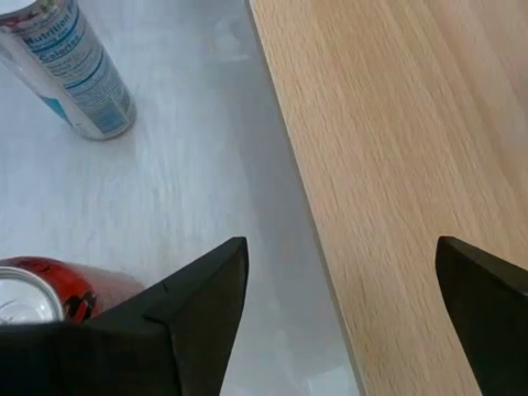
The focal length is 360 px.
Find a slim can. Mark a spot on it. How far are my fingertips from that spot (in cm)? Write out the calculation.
Where the fingertips would meet: at (344, 258), depth: about 10.9 cm
Slim can: at (65, 61), depth: about 19.9 cm
Ahead = object depth - fingertip depth = 19.9 - 10.9 = 9.0 cm
Right of the fingertips: about -14.8 cm
Down from the fingertips: about -9.5 cm
Distance = sqrt(ahead^2 + right^2 + down^2) = sqrt(9.0^2 + (-14.8)^2 + (-9.5)^2) = 19.8 cm
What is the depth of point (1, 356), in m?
0.035
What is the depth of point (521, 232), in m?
0.168
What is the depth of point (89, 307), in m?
0.160
